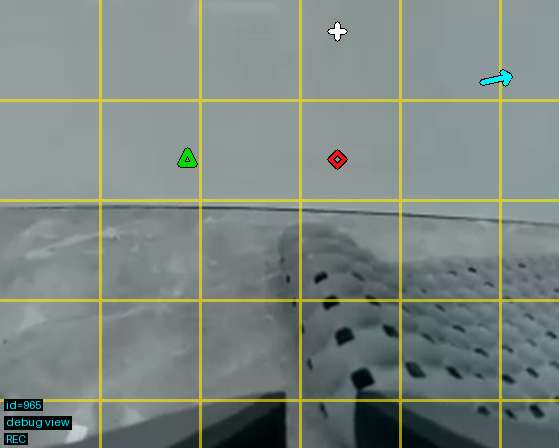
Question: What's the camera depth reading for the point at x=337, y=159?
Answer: 39.6 centimetres.

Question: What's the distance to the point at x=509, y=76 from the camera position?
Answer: 35.2 centimetres.

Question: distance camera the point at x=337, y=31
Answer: 33.6 centimetres.

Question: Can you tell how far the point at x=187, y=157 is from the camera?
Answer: 38.9 centimetres.

